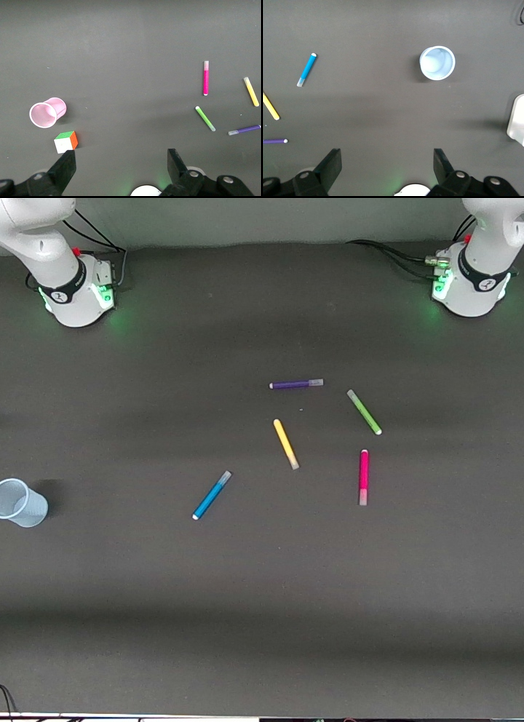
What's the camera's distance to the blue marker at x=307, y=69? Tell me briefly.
The depth is 0.536 m.

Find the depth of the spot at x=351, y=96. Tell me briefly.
Roughly 0.564 m.

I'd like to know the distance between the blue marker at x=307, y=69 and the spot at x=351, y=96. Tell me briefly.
Estimated: 0.174 m.

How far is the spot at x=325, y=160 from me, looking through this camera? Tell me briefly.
I'd estimate 0.129 m.

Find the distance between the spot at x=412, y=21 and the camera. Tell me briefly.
0.479 m.

